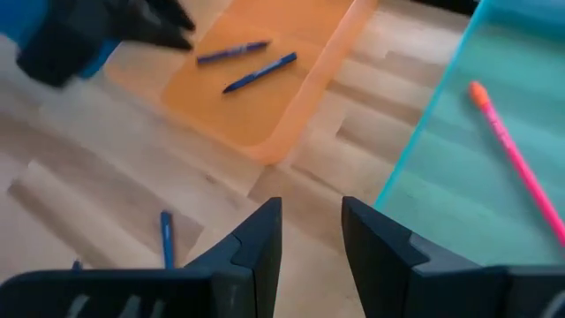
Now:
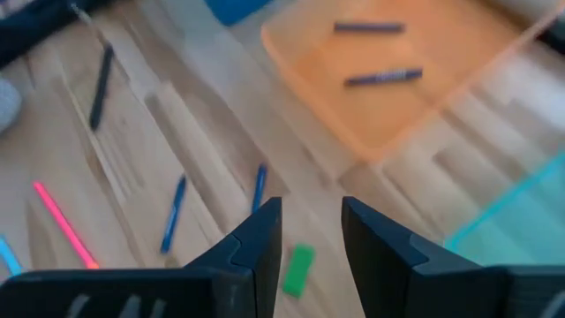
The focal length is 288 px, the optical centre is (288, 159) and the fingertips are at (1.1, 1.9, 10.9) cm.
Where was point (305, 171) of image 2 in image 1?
[214, 199]
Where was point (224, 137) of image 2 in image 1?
[113, 197]
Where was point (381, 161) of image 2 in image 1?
[288, 157]
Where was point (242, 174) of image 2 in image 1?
[143, 229]
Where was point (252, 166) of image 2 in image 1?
[152, 216]
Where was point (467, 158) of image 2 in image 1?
[368, 121]
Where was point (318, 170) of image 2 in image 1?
[226, 193]
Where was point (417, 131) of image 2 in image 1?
[312, 114]
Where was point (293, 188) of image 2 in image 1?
[206, 222]
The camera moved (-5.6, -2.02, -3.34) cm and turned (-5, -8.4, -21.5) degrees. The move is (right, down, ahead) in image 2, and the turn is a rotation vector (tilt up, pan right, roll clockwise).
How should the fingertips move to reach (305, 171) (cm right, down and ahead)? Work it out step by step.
Match in image 1: (214, 199)
Lens distortion: small
Without the rotation = (214, 199) rotated by (5, 8.4, 21.5) degrees = (252, 152)
Shift in x = 252 - 305 = -53 px
Pixels from centre = 252 - 288 = -36 px
Depth = (focal length * move right - pixels from centre * move ahead) / shift = (288 * (-5.6) - (-36) * (-3.34)) / (-53) = (-1612.8 - 120.24) / (-53) = -1733.04 / (-53) = 32.7 cm
Right of the camera = (x - centre x) * depth / focal length = (305 - 288) * 32.7 / 288 = 1.9 cm
Down from the camera = (y - centre y) * depth / focal length = (171 - 159) * 32.7 / 288 = 1.4 cm
From the fingertips = (right, down, depth) - fingertips = (1.9, 1.4, 32.7) - (1.1, 1.9, 10.9) = (0.8, -0.5, 21.8) cm
Would closing now pinch that exact spot? no
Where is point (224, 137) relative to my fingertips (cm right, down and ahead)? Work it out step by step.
Match in image 1: (113, 197)
Lens distortion: small
Without the rotation = (113, 197) rotated by (5, 8.4, 21.5) degrees = (168, 116)
Shift in x = 168 - 224 = -56 px
Pixels from centre = 168 - 288 = -120 px
Depth = (focal length * move right - pixels from centre * move ahead) / shift = (288 * (-5.6) - (-120) * (-3.34)) / (-56) = (-1612.8 - 400.8) / (-56) = -2013.6 / (-56) = 36.0 cm
Right of the camera = (x - centre x) * depth / focal length = (224 - 288) * 36.0 / 288 = -8.0 cm
Down from the camera = (y - centre y) * depth / focal length = (137 - 159) * 36.0 / 288 = -2.8 cm
From the fingertips = (right, down, depth) - fingertips = (-8.0, -2.8, 36.0) - (1.1, 1.9, 10.9) = (-9.1, -4.7, 25.1) cm
Would closing now pinch that exact spot? no
